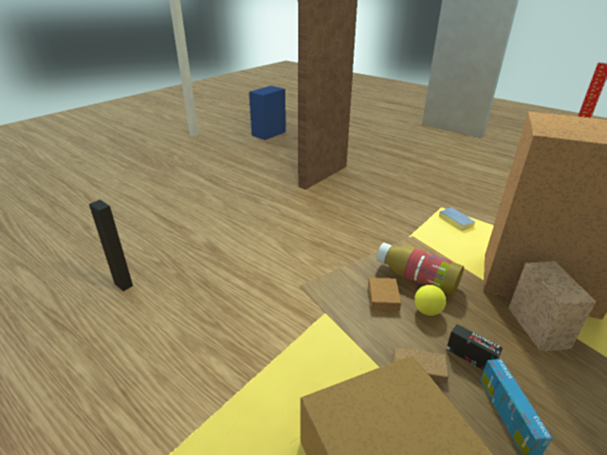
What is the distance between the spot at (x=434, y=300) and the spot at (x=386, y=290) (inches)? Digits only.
2.7

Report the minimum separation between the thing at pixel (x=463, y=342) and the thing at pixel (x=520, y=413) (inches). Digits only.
0.2

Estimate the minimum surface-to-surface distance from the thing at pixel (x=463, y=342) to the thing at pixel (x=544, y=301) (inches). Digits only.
2.6

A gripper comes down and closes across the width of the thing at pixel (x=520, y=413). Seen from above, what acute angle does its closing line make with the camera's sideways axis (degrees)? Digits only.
7

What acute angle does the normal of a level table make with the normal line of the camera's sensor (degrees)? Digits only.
57

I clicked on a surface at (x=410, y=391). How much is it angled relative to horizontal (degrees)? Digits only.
0

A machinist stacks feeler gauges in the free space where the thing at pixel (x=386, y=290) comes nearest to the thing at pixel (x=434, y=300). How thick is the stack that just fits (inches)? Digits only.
0.7

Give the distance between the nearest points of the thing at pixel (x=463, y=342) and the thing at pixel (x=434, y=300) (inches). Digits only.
1.4

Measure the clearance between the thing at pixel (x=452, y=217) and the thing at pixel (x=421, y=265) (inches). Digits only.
5.7

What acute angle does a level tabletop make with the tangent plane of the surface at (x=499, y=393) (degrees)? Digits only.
90

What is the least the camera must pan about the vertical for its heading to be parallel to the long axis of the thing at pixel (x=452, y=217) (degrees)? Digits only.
29

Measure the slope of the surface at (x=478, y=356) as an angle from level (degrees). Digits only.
90

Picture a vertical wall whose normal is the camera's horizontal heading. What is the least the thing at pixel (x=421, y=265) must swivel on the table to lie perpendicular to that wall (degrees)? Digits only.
55

